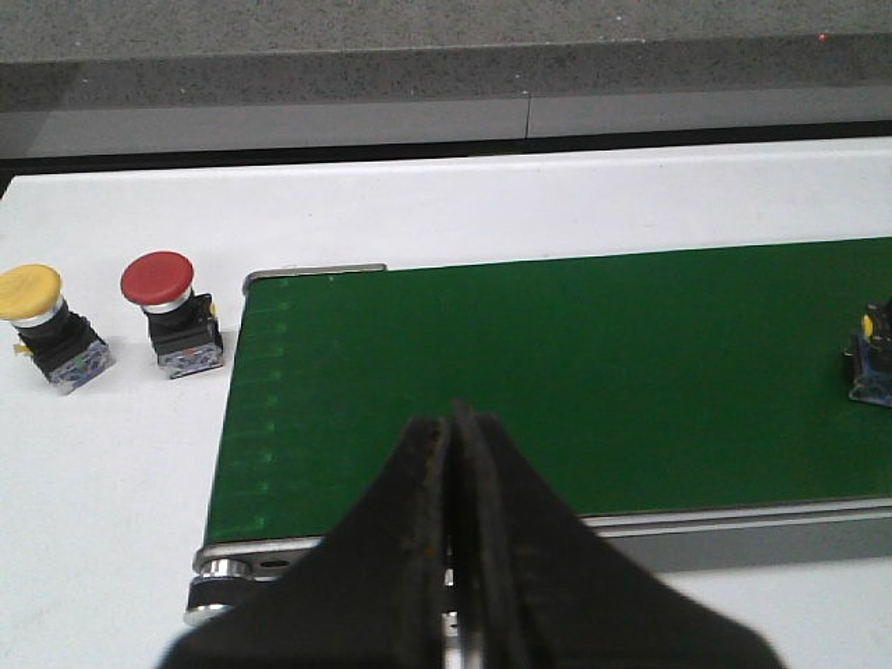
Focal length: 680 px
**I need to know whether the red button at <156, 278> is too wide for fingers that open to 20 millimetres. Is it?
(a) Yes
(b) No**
a

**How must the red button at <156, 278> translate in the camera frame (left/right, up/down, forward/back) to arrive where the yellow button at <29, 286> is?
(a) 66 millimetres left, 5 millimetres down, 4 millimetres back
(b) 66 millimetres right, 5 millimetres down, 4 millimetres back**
a

